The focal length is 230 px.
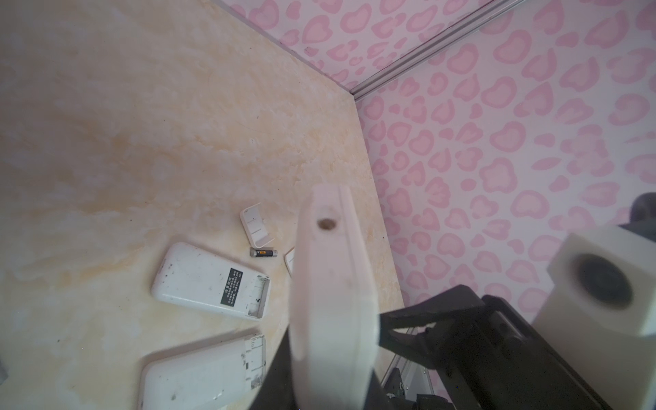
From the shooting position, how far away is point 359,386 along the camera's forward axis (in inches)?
2.10

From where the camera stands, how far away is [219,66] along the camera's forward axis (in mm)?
344

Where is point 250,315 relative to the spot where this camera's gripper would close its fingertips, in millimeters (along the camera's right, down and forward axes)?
(-82, 74, 183)

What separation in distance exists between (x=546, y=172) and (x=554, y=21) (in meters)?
0.321

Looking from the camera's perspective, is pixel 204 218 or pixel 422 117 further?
pixel 422 117

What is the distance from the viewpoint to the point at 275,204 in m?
0.370

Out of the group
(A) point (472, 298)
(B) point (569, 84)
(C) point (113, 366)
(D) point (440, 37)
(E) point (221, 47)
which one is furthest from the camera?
(D) point (440, 37)

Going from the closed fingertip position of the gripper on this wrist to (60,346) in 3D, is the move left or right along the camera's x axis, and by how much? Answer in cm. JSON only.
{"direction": "left", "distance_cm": 19.1}

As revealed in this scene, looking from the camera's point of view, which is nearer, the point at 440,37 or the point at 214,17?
the point at 214,17

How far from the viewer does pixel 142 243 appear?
22.2cm

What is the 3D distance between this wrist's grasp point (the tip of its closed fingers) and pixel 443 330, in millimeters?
116

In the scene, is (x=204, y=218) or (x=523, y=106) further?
(x=523, y=106)

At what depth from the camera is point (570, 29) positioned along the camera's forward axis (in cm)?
51.1

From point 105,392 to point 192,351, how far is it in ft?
0.218

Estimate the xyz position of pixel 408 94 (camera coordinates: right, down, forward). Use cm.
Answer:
(27.7, -32.1, 71.5)

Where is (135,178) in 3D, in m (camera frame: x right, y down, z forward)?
(-0.184, -0.025, 0.230)

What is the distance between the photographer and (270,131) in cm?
40.0

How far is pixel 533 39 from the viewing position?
54.6 cm

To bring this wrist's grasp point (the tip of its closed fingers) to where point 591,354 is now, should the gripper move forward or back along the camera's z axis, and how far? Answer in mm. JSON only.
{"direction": "forward", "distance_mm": 18}

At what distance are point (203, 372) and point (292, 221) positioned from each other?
0.731 feet

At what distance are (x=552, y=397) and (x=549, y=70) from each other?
70.9 cm

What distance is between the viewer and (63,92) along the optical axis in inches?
7.94

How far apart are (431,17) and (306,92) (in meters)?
0.365

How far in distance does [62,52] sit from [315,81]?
0.453m

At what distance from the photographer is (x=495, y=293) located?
0.629 meters

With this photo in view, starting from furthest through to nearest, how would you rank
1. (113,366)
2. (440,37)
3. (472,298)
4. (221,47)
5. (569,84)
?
(440,37)
(569,84)
(221,47)
(113,366)
(472,298)

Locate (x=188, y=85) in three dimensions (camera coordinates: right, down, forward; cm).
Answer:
(-16.9, -14.5, 29.8)
